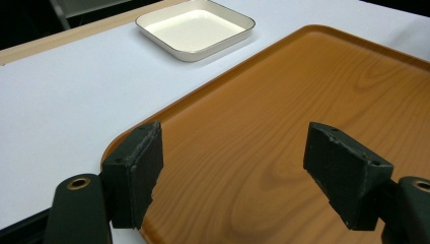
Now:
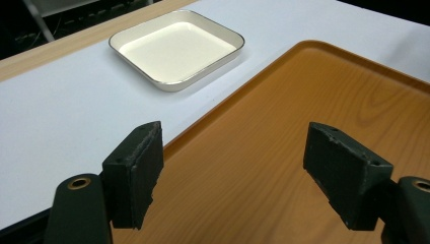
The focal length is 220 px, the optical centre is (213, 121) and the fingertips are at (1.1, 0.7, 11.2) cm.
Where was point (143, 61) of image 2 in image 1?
[164, 37]
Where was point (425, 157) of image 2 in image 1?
[414, 117]
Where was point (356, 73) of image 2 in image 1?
[357, 52]
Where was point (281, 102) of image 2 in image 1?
[285, 72]
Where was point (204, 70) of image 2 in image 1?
[218, 44]
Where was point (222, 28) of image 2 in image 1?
[235, 14]
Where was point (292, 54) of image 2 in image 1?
[298, 36]
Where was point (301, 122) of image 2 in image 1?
[302, 89]
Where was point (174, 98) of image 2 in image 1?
[192, 66]
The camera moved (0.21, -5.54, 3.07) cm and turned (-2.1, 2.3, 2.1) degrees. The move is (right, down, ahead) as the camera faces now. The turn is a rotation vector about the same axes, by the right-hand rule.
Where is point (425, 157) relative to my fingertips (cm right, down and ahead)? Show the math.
In image 1: (414, 117)
Lens distortion: small
Without the rotation = (414, 117) rotated by (2.1, -2.3, -2.1) degrees = (398, 102)
Parallax in y = 102 - 157 = -55 px
Pixels from centre = 102 - 121 = -19 px
Depth = (focal length * move down - pixels from centre * move ahead) / parallax = (220 * (-5.54) - (-19) * 3.07) / (-55) = (-1218.8 - (-58.33)) / (-55) = -1160.47 / (-55) = 21.1 cm
Right of the camera ≈ 20.5 cm
Down from the camera ≈ 3.4 cm
Offset = (right, down, depth) - fingertips = (20.5, 3.4, 21.1) - (1.1, 0.7, 11.2) = (19.4, 2.7, 9.9) cm
Between the fingers? no
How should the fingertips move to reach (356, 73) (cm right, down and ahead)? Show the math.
In image 1: (357, 52)
Lens distortion: small
Without the rotation = (357, 52) rotated by (2.1, -2.3, -2.1) degrees = (344, 40)
Parallax in y = 40 - 73 = -33 px
Pixels from centre = 40 - 121 = -81 px
Depth = (focal length * move down - pixels from centre * move ahead) / parallax = (220 * (-5.54) - (-81) * 3.07) / (-33) = (-1218.8 - (-248.67)) / (-33) = -970.13 / (-33) = 29.4 cm
Right of the camera = (x - centre x) * depth / focal length = (356 - 213) * 29.4 / 220 = 19.1 cm
Down from the camera = (y - centre y) * depth / focal length = (73 - 121) * 29.4 / 220 = -6.4 cm
Offset = (right, down, depth) - fingertips = (19.1, -6.4, 29.4) - (1.1, 0.7, 11.2) = (18.0, -7.1, 18.2) cm
Between the fingers? no
